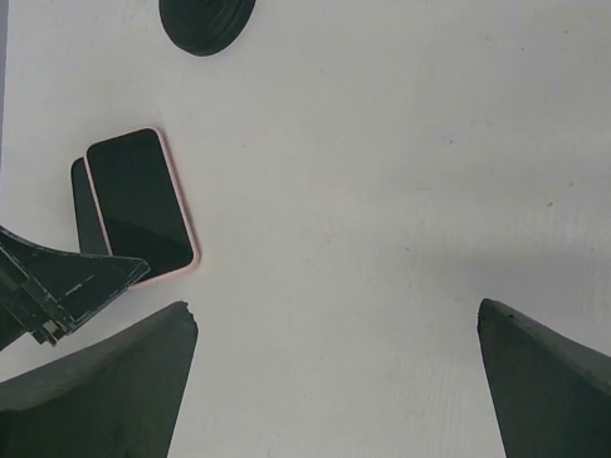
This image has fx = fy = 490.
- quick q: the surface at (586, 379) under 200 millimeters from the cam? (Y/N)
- Y
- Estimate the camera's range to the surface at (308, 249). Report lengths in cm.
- The surface at (308, 249) is at a depth of 39.1 centimeters.
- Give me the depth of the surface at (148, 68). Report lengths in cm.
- The distance from the camera to the surface at (148, 68) is 51.3 centimeters.
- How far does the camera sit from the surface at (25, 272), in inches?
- The distance between the lens and the surface at (25, 272) is 14.2 inches.
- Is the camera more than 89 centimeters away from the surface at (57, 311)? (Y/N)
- N
